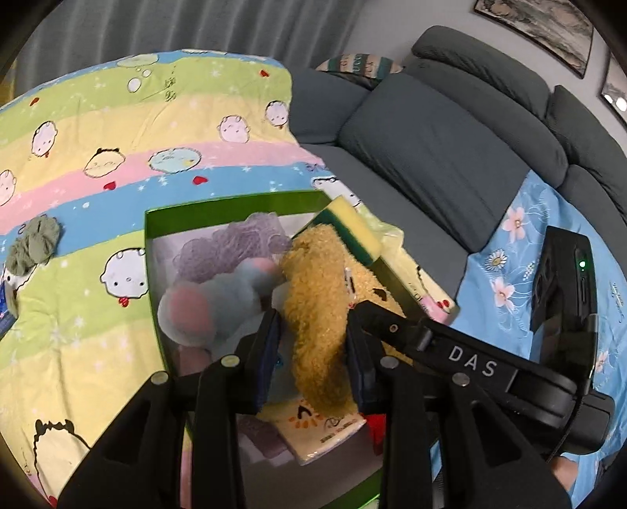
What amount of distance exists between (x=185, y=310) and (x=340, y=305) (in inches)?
3.05

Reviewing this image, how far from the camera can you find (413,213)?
0.556 m

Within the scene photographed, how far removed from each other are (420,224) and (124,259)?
0.569 meters

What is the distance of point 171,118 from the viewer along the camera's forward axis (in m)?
0.371

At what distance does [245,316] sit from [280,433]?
0.082 m

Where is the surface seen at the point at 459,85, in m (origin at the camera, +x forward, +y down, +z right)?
(0.537, -0.567, 0.481)

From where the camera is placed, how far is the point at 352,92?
701 mm

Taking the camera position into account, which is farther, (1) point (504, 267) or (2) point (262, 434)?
(1) point (504, 267)

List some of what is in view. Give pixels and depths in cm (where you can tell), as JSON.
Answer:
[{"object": "green box", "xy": [234, 204], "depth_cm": 22.7}, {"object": "blue-and-pink plush", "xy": [211, 301]}, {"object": "yellow-and-green sponge", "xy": [350, 231], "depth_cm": 19.5}, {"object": "tissue pack", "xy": [321, 426], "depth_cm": 12.8}, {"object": "cartoon-print quilt", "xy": [98, 165]}, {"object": "grey-green scrunched cloth", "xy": [35, 243]}]

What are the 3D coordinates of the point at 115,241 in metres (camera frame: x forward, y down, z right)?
(0.217, -0.018, -0.242)

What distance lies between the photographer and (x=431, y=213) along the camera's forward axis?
0.567 meters

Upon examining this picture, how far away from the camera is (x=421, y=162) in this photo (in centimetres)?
55.5

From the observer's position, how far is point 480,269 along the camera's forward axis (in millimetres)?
491

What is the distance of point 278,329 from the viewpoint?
0.106 metres

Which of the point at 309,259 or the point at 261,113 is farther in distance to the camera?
the point at 261,113

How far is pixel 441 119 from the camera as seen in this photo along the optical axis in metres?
0.540

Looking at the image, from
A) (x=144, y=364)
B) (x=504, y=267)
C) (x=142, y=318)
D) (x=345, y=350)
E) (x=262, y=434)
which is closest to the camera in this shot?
(x=345, y=350)

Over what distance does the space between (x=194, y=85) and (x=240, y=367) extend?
0.549 metres
